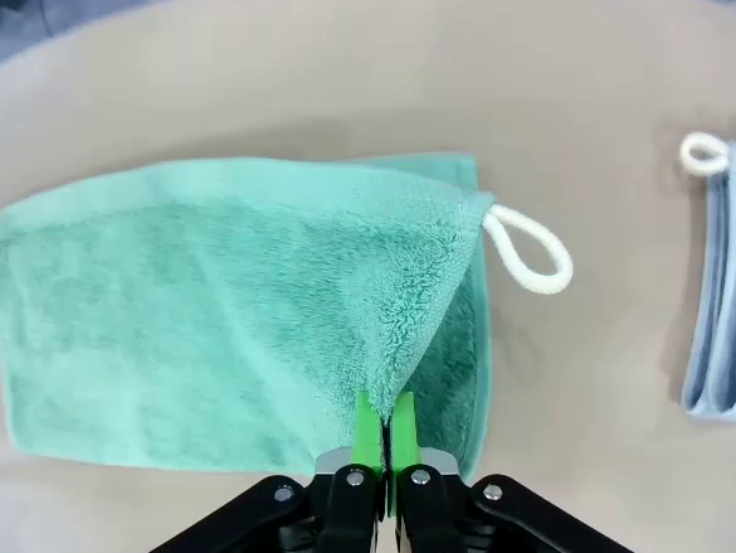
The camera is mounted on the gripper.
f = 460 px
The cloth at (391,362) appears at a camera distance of 13.9cm.
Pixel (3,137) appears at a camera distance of 24.0cm.
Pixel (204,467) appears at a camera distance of 24.2cm.
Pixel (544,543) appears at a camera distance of 7.7cm.
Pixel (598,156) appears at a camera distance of 21.8cm.
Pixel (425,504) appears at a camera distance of 8.9cm.
